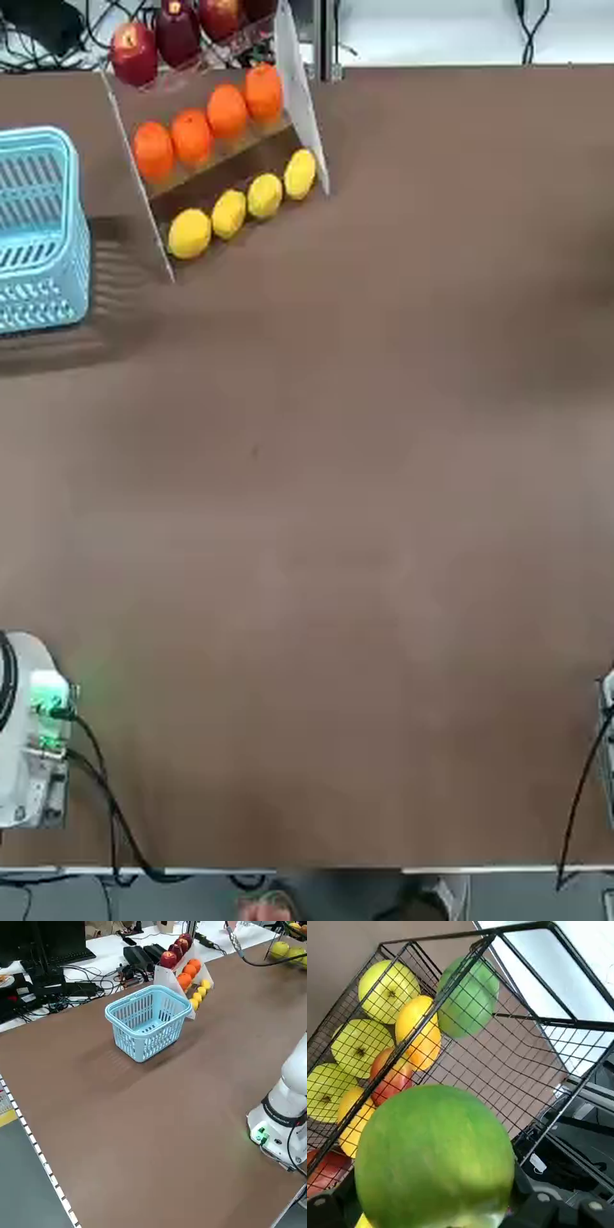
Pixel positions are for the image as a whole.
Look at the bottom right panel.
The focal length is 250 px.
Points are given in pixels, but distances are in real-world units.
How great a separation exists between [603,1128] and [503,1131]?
1.49 metres

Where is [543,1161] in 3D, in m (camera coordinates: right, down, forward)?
(0.461, 0.484, 1.376)

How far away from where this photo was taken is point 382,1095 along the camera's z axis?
0.35 meters

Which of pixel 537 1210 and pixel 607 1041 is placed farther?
pixel 607 1041

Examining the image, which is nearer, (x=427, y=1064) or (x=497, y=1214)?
(x=497, y=1214)

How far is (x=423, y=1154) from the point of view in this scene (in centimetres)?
9.9

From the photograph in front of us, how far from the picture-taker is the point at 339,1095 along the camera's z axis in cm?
44.1

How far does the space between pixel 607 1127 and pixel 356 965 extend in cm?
142.3

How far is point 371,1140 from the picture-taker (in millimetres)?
108

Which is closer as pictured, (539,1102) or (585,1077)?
(585,1077)

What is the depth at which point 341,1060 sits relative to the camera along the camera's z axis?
0.43 metres

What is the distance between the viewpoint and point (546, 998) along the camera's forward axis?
2.031 ft

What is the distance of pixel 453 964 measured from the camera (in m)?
0.29

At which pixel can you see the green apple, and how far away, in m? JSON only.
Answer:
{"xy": [326, 1088], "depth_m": 0.431}

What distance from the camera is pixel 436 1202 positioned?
9.6cm

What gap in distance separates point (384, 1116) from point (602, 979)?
2.429ft

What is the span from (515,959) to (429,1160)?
1.896ft

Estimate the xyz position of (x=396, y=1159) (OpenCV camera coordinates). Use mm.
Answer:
(-26, 34, 99)
